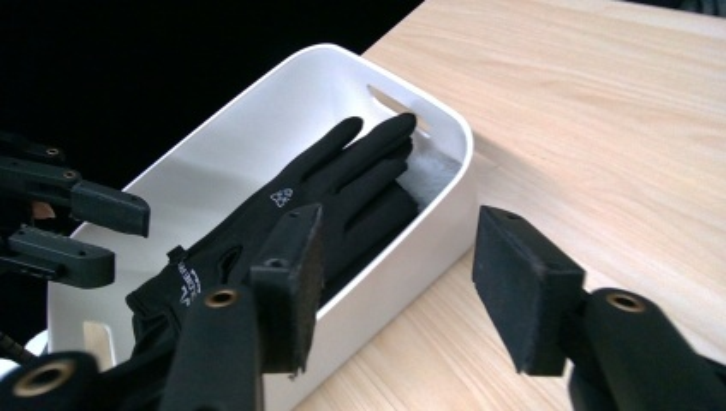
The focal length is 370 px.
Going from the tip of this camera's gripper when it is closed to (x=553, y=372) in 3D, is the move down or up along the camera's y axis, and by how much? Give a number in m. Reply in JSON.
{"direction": "down", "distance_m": 0.026}

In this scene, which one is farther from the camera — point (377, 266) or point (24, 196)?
point (24, 196)

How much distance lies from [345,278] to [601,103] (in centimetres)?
24.6

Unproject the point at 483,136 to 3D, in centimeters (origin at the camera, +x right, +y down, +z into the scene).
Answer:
(10.3, -6.0, 31.4)

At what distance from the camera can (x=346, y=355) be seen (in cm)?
24.1

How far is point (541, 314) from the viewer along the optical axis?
0.236 ft

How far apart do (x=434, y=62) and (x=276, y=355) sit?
373mm

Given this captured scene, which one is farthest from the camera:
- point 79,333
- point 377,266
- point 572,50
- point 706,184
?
point 572,50

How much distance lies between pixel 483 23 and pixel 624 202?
246mm

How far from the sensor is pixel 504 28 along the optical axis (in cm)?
37.6

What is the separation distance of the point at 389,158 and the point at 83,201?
178 millimetres

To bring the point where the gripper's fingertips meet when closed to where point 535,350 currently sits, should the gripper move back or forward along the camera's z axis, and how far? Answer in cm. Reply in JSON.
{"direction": "back", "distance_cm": 3.8}

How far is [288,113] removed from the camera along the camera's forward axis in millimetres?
331

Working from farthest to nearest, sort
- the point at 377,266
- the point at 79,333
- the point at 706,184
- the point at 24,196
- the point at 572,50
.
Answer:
the point at 572,50, the point at 79,333, the point at 706,184, the point at 24,196, the point at 377,266

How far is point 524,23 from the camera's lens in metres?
0.369

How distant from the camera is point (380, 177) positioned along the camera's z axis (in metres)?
0.219

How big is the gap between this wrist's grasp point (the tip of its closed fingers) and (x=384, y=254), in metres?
0.069

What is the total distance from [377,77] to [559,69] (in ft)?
0.571

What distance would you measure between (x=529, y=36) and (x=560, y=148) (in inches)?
5.58

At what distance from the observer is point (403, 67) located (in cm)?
40.1

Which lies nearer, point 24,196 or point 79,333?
point 24,196

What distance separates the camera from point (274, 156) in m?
0.348

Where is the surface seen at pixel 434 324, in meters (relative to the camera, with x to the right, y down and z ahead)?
(0.048, 0.078, 0.247)

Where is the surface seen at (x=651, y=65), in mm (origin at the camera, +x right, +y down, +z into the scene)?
(228, -111, 290)

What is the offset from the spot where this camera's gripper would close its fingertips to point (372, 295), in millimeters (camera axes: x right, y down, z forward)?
(-3, 39, 88)

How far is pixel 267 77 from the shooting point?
1.002 ft

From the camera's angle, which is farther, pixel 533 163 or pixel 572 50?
pixel 572 50
